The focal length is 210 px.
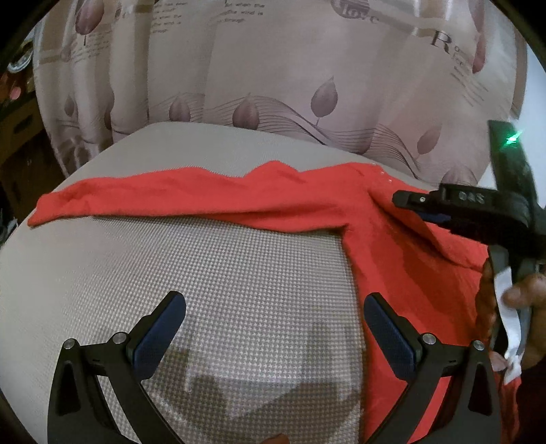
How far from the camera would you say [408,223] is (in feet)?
0.706

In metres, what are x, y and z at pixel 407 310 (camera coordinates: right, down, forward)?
(0.118, 0.070, 0.147)

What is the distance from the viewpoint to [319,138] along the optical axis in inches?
16.10

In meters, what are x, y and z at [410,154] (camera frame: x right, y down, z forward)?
(0.297, -0.163, 0.365)

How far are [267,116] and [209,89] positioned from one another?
135 millimetres

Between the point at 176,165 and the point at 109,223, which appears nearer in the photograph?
the point at 109,223

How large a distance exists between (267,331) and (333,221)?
12.3 centimetres

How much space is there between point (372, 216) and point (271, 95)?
301mm

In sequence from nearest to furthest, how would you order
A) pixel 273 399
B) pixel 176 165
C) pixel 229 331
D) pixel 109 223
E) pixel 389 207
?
pixel 273 399 → pixel 229 331 → pixel 109 223 → pixel 389 207 → pixel 176 165

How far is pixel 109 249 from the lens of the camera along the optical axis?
0.151 m

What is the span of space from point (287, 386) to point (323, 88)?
443 millimetres

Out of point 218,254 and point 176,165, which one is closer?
point 218,254

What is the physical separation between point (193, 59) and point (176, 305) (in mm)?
437

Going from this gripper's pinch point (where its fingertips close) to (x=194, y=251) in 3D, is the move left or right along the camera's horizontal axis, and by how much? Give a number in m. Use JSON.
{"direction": "left", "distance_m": 0.067}

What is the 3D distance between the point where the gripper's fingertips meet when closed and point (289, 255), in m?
0.054

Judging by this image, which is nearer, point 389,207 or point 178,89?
point 389,207

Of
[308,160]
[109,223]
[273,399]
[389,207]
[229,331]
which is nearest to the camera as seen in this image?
[273,399]

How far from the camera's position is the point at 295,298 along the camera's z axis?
15.3cm

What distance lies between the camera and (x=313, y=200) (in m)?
0.204

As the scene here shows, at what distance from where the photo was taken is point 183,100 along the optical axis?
0.369 m

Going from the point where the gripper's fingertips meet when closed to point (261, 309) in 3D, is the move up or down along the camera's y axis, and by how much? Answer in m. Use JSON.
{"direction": "down", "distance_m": 0.022}

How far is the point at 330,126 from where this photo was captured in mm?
386

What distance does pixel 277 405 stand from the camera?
96 millimetres

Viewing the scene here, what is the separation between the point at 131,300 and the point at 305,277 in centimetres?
14.1

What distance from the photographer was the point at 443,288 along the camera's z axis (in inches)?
6.56

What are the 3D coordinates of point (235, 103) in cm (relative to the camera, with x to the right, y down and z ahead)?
(-7.8, -25.8, 37.0)

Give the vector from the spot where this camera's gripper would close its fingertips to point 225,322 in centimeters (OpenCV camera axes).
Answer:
(-3.3, 2.9, 0.1)
